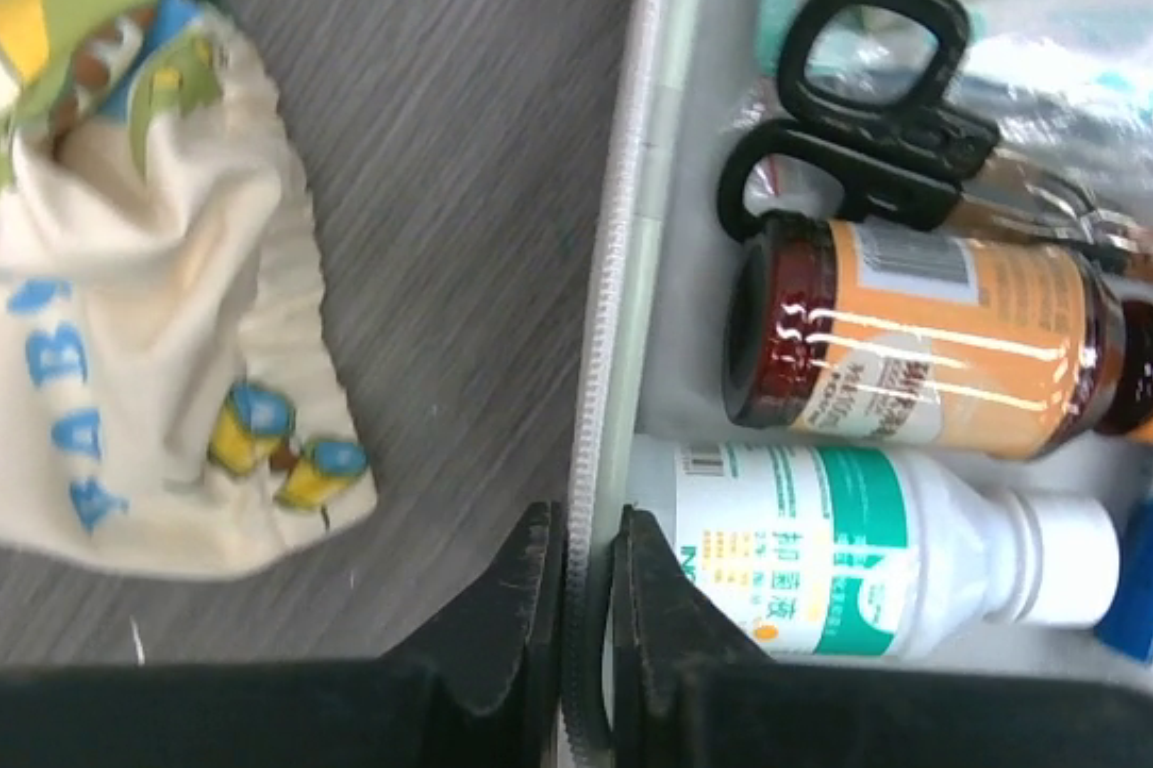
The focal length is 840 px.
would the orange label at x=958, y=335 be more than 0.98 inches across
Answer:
yes
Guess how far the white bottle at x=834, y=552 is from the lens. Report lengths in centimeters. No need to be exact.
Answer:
16
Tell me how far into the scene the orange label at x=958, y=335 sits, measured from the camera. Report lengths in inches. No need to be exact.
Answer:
6
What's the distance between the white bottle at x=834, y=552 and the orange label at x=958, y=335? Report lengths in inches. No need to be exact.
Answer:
2
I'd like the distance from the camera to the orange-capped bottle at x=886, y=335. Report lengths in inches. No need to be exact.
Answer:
6
